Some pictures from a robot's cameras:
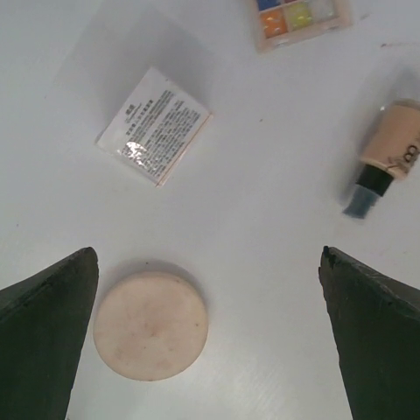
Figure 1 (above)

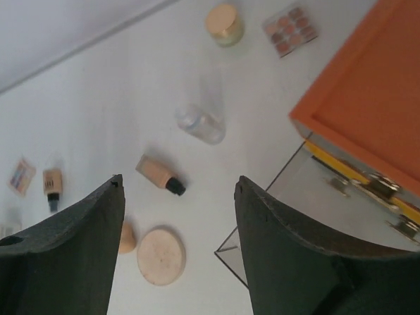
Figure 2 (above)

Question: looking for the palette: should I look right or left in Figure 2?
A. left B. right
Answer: B

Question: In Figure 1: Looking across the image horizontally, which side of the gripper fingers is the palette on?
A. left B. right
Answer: B

